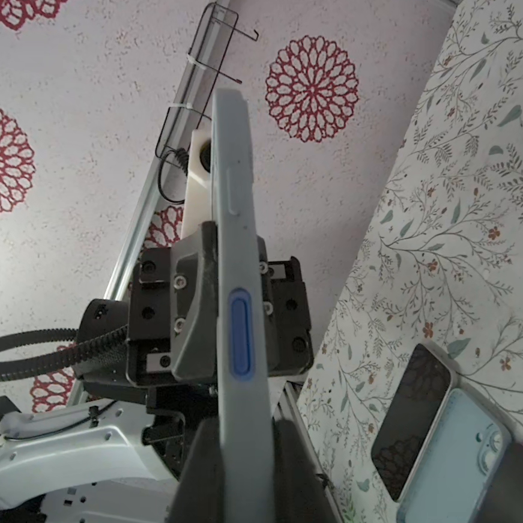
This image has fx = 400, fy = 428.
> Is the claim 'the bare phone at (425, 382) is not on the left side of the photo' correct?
yes
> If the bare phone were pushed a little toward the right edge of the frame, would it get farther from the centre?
yes
